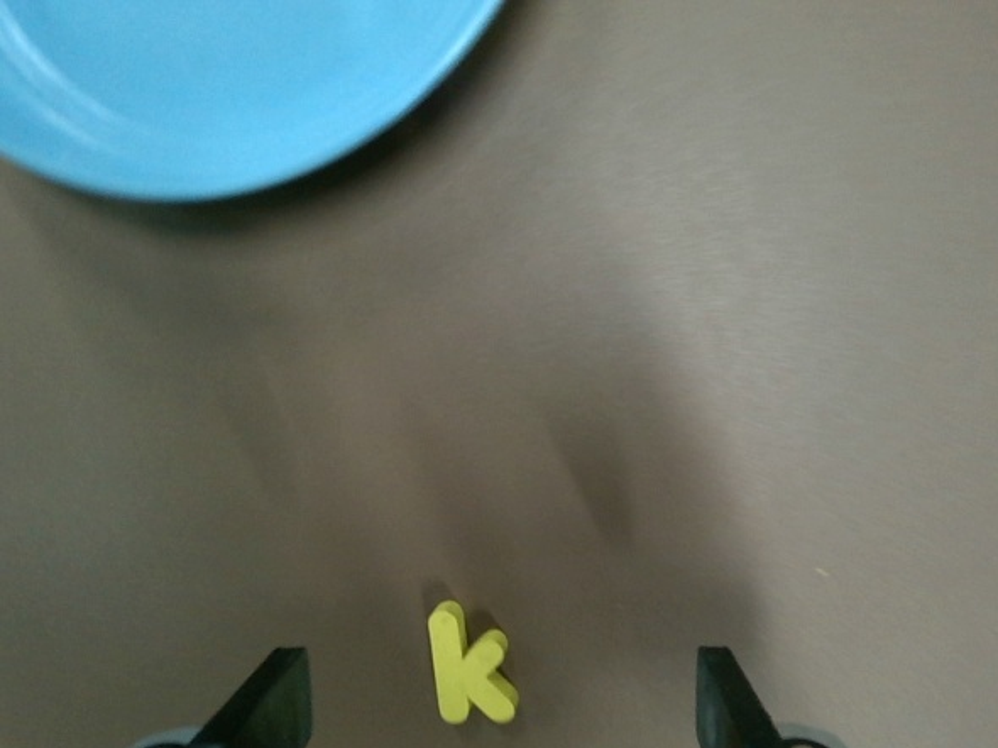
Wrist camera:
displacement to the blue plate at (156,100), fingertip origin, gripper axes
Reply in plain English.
Shift 9 cm left, 14 cm up and 2 cm forward.
